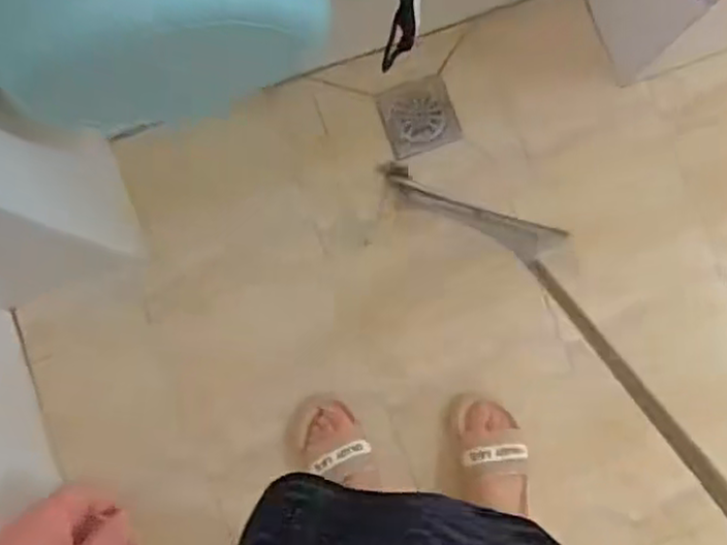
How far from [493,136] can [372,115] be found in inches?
7.84

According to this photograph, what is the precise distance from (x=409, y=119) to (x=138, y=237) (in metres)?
0.47

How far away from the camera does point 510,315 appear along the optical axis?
1.16 m

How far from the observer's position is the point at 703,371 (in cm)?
115.3

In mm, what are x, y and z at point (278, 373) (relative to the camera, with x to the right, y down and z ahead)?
(-141, 166, 1205)

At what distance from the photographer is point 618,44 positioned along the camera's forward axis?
1245 mm

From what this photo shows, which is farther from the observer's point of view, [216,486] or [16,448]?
[216,486]

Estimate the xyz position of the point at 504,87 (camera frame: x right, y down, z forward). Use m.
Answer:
(0.224, -0.294, 1.161)

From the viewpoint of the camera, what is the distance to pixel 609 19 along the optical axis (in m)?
1.24

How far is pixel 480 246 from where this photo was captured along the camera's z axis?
46.58 inches

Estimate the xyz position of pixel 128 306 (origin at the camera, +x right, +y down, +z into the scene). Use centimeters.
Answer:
(-38.0, 5.4, 118.0)

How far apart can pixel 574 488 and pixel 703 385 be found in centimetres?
26.3

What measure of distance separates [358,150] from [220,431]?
0.52m

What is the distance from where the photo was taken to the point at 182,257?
46.73 inches

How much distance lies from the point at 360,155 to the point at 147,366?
1.620 feet

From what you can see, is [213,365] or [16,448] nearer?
[16,448]

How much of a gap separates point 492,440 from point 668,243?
414 mm

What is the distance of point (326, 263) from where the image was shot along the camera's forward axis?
1.19 m

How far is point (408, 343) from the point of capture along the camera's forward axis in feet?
3.82

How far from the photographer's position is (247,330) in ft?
3.96
